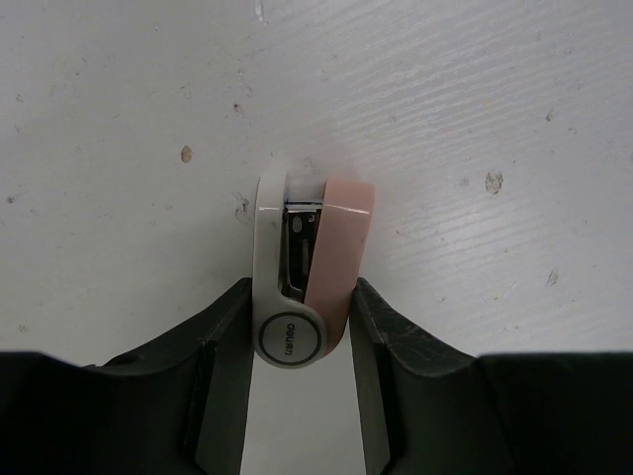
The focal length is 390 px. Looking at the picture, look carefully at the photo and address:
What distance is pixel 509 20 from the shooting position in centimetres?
11.7

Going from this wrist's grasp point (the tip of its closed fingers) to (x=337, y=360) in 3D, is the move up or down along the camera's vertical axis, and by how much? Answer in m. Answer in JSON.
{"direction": "down", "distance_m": 0.033}

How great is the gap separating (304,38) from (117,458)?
11.8 centimetres

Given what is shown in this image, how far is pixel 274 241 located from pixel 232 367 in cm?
3.9

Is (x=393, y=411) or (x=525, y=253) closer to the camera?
(x=393, y=411)

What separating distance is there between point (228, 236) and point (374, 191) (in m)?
0.057

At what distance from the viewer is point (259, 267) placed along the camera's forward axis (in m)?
0.121

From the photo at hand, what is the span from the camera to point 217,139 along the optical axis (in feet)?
0.433

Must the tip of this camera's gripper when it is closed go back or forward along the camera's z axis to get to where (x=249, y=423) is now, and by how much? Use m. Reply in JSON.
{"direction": "forward", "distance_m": 0.025}

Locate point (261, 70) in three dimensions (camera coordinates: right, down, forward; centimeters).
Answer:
(-1.9, -5.6, 12.4)

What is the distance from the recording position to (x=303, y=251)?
12.6cm

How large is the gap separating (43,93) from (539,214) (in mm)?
176

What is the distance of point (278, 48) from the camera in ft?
0.400

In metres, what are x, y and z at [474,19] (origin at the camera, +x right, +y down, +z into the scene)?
(0.048, -0.069, 0.117)

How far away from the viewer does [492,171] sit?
13.3 centimetres

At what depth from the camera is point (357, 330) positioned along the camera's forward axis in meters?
0.109

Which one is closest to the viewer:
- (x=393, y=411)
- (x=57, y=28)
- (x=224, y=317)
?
(x=393, y=411)

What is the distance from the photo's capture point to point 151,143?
0.133 metres

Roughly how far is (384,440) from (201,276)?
0.102 metres

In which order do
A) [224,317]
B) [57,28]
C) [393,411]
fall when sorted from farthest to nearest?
[57,28] → [224,317] → [393,411]

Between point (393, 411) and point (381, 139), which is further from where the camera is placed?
point (381, 139)

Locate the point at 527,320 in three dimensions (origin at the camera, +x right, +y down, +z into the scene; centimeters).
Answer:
(8.2, 3.0, 15.2)

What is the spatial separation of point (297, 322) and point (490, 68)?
0.102m

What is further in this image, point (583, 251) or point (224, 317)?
point (583, 251)

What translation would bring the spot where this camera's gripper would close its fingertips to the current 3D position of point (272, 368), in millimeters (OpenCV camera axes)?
(-14, 37, 14)

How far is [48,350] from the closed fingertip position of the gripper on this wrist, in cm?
11.5

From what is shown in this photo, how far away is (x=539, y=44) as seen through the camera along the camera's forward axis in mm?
119
